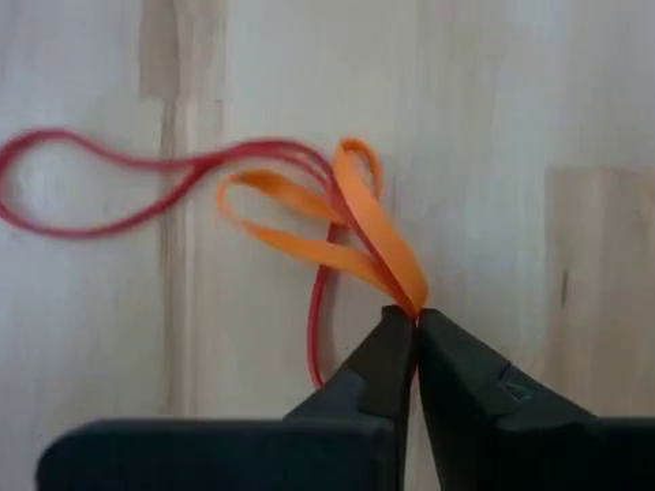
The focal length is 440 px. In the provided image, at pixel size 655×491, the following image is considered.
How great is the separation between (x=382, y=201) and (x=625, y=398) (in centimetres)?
8.5

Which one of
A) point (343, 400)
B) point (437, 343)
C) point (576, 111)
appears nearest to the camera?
point (343, 400)

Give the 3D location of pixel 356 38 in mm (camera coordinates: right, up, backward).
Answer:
(8, 56, -120)

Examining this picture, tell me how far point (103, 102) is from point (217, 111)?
0.03 meters

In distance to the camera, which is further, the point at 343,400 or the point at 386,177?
the point at 386,177

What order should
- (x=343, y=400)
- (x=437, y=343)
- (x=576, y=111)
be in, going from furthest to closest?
1. (x=576, y=111)
2. (x=437, y=343)
3. (x=343, y=400)

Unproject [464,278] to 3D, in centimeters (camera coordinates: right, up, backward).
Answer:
(3.7, -0.9, -11.5)

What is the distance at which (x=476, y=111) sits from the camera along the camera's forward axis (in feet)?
0.38

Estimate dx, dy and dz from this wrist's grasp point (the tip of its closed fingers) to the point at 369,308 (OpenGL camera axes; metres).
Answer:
(-0.010, 0.003, -0.009)

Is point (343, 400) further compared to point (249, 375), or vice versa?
point (249, 375)

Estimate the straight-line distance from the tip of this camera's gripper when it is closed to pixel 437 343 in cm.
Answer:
2.5

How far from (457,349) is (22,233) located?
116 millimetres

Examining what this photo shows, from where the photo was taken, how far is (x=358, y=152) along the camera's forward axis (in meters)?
0.12

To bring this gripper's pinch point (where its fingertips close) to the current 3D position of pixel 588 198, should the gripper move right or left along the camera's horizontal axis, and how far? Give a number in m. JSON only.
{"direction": "right", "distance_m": 0.050}

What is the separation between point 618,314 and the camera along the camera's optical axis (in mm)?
111

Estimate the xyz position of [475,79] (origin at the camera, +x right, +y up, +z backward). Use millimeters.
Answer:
(41, 45, -117)

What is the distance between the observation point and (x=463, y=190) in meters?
0.12

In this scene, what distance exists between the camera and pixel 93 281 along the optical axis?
0.12 metres

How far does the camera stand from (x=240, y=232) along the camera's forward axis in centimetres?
12.0

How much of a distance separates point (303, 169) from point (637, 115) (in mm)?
93

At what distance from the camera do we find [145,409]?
4.73 inches

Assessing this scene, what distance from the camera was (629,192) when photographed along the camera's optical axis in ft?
0.37

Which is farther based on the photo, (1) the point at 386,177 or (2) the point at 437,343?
(1) the point at 386,177

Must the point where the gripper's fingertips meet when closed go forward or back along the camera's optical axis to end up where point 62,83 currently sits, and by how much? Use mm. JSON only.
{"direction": "forward", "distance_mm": 18}

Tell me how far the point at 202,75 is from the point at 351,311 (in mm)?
75

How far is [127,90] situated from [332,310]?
0.08 m

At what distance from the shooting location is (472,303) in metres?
0.12
